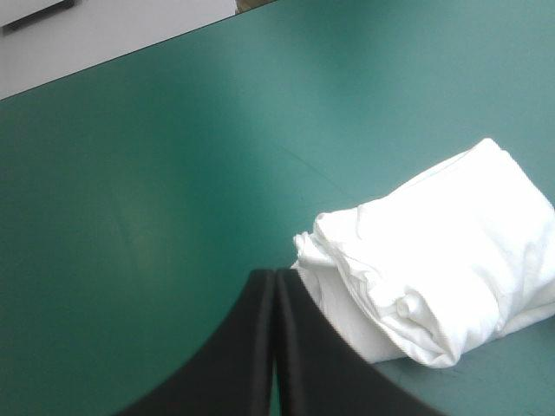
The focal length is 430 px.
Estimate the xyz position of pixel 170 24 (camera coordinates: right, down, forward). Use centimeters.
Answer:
(-44.4, -69.6, 185.0)

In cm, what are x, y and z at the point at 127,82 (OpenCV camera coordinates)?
(-19.8, -14.1, 58.2)

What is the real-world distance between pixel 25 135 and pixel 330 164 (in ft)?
1.35

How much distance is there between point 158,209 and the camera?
48.1 cm

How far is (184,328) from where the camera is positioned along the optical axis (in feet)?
1.36

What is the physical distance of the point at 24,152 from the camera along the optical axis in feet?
1.85

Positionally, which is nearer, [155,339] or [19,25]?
[155,339]

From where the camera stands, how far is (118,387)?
1.325ft

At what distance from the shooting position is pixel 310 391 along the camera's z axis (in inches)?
2.51

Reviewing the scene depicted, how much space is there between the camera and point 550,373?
1.112 ft

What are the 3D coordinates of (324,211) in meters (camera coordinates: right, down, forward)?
(0.052, 0.025, 0.438)

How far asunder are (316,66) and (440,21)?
15.6 cm

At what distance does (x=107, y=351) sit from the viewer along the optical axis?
16.57 inches

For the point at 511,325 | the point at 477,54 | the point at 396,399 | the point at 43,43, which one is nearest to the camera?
the point at 396,399

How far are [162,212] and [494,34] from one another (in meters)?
0.43

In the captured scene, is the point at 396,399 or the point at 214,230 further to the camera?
the point at 214,230

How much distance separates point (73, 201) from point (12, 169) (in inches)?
4.47

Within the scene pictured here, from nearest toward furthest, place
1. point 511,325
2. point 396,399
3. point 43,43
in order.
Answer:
point 396,399, point 511,325, point 43,43

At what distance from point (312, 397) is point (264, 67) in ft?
1.69

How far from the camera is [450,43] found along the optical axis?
1.638 feet

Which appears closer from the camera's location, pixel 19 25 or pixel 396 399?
pixel 396 399

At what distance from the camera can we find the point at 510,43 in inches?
18.99

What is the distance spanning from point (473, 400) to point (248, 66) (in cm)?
42.9
